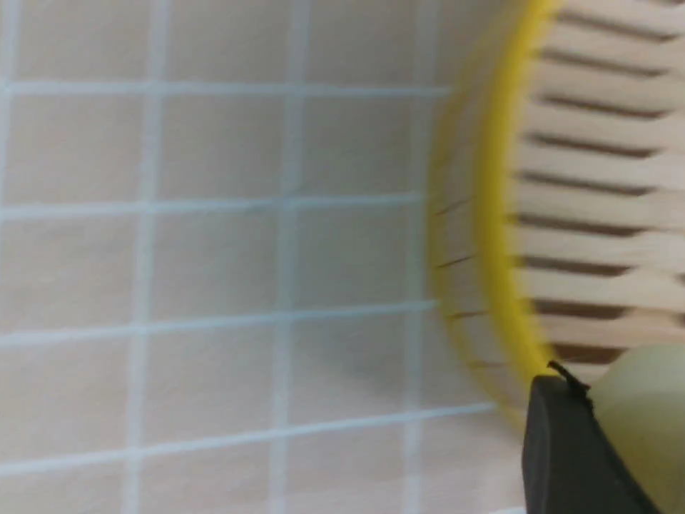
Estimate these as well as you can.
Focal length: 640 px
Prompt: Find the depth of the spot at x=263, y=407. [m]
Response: 0.226

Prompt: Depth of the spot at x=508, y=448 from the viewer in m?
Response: 0.237

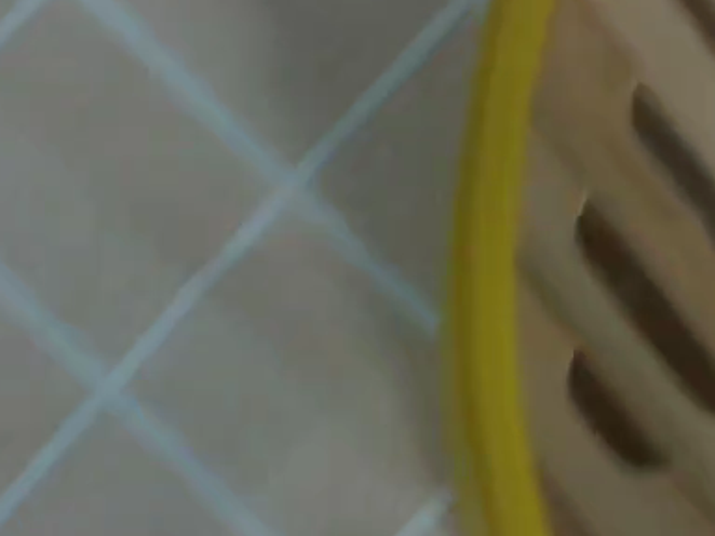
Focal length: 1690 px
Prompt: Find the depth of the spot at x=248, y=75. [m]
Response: 0.269

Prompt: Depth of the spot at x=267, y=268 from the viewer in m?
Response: 0.263

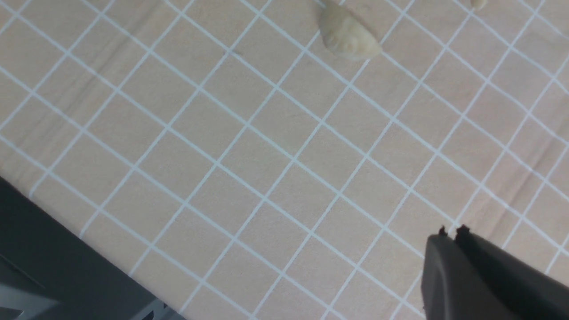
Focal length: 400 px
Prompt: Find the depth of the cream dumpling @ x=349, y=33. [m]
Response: 0.342

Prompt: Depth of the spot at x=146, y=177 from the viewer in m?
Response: 0.319

